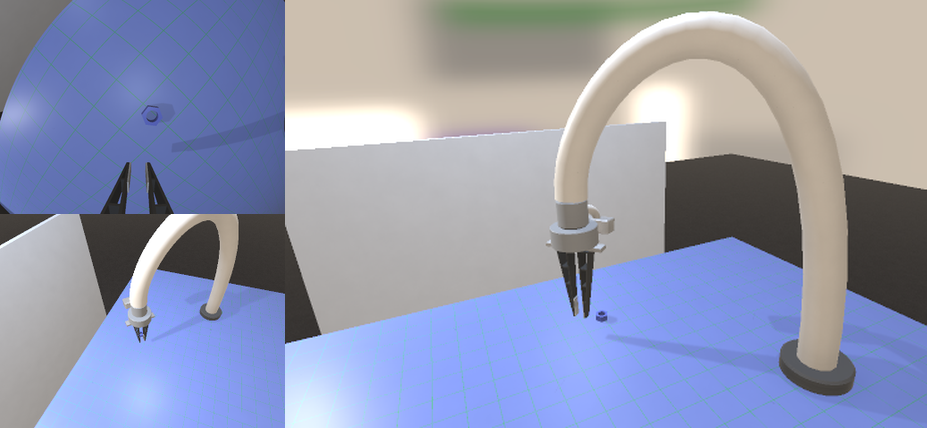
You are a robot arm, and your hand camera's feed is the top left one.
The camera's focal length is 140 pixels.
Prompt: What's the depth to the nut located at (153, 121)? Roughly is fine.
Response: 14 centimeters

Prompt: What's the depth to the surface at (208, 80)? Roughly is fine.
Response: 15 centimeters

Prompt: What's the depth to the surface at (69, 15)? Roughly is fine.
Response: 13 centimeters

